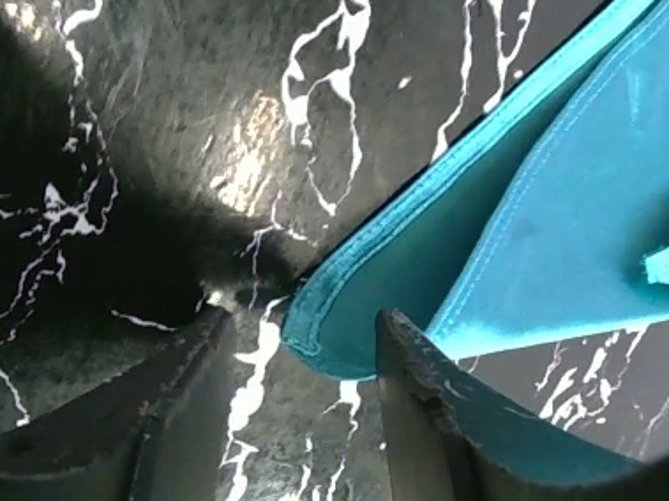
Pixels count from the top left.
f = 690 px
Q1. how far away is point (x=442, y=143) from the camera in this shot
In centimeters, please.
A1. 17.2 cm.

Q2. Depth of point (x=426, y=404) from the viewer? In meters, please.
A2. 0.094 m.

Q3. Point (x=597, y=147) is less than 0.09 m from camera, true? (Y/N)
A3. N.

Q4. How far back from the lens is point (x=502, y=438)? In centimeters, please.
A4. 8.1 cm.

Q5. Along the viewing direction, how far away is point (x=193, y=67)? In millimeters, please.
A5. 126 mm.

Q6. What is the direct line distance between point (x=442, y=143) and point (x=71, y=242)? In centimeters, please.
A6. 9.3 cm.

